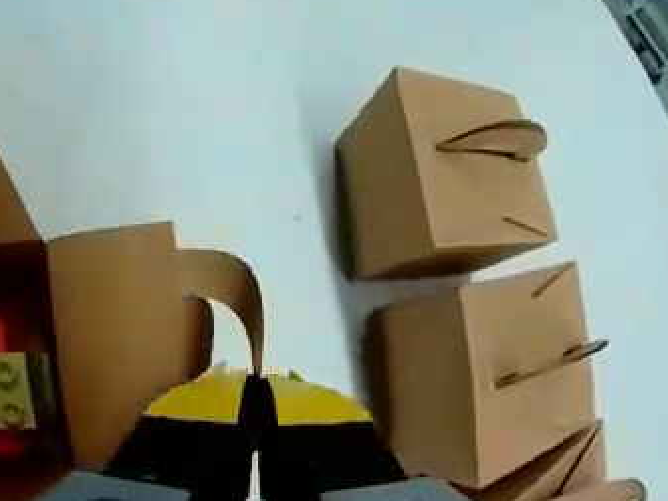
Say the depth of point (526, 74). Report lengths in centimetres. Roughly is fine. Just the number.
=> 40
Work out how far the opened brown paper box seen at (111, 325) is from the camera's viewpoint. Report lengths in centimetres. Roughly is fine. Just the number.
=> 12
Tell me which of point (524, 220) and point (609, 103) is more distant from the lens.
=> point (609, 103)
Say the depth of point (556, 276). Report lengths in centimetres. Roughly is fine. Just the number.
=> 20
Is point (199, 111) nearer than 20 cm to the camera or not?
=> nope
Point (383, 347) — depth? Report lengths in centimetres. Roughly is fine. Just the number.
=> 24
What's the camera's distance to point (88, 12)? Report lengths in centimetres. Roughly is fine. Just the number.
=> 23
What's the distance between the opened brown paper box seen at (111, 325) and point (526, 74)? Report lengths in centimetres. Roughly is fine. Just the number.
=> 46
